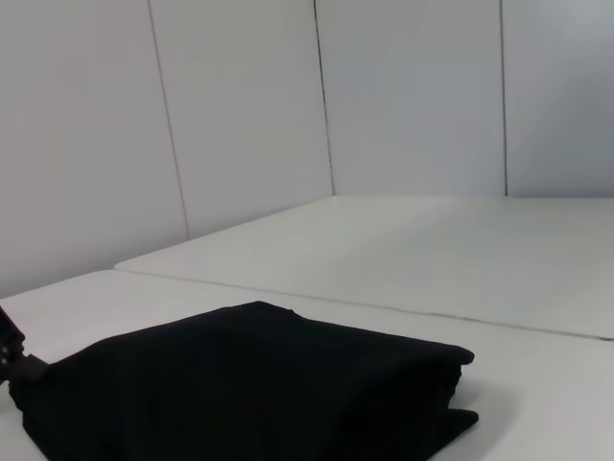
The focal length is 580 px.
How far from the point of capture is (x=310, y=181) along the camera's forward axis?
1283 mm

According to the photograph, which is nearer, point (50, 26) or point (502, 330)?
point (502, 330)

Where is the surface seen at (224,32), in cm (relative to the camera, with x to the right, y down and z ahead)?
(-16.2, -37.0, 108.2)

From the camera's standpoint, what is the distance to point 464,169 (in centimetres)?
110.8

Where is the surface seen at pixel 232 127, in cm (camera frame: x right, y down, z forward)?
(-15.4, -20.1, 111.9)

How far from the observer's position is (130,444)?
0.375 meters

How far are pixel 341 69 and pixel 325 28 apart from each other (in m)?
0.089

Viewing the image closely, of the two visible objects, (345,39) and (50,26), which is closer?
(50,26)

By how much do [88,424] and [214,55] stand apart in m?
0.806

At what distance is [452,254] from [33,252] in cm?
61.1

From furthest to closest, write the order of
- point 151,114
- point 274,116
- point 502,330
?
1. point 274,116
2. point 151,114
3. point 502,330

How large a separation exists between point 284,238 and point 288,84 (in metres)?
0.398

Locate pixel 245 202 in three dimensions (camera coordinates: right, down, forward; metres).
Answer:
(-0.135, -0.060, 1.160)

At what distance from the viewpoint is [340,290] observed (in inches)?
25.82

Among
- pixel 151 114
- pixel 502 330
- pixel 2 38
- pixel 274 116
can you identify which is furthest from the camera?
pixel 274 116

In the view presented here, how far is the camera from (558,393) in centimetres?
38.1

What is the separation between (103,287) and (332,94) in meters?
0.677

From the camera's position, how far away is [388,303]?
589 mm

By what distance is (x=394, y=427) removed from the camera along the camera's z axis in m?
0.350

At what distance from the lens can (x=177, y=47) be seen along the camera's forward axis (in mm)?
1015

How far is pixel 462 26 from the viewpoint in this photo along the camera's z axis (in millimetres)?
1027

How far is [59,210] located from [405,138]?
65.4 cm
